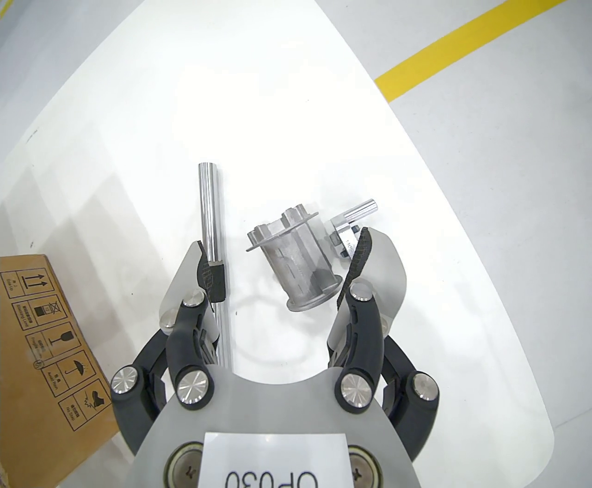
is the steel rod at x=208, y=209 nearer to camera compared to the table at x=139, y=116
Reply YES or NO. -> YES
